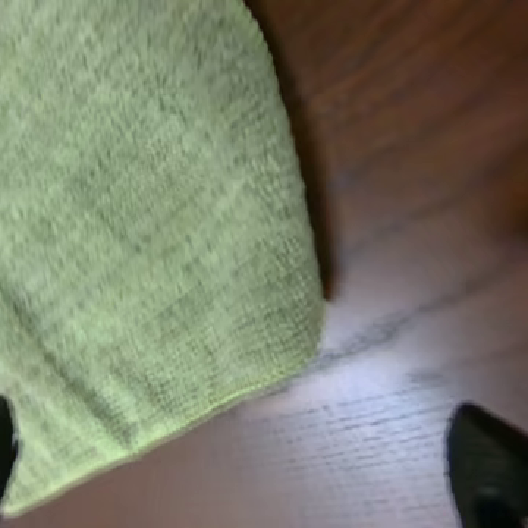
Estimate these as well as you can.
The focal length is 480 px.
Operator: To line the hand up with the cloth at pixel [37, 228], how far left or right, and how far up or down? Report lengths in meters. Round it.
Robot: left by 0.07; up by 0.01
Operator: Going 0.14 meters along the direction the fingers point: short of the cloth still? (Y/N)
Robot: N
